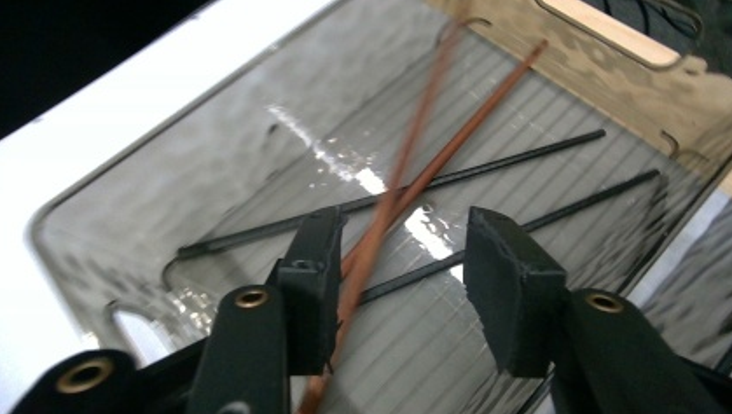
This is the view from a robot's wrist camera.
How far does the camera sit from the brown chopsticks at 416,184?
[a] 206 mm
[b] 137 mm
[a] 206 mm
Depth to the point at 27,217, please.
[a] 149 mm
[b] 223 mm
[b] 223 mm
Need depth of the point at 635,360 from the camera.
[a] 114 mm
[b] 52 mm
[b] 52 mm
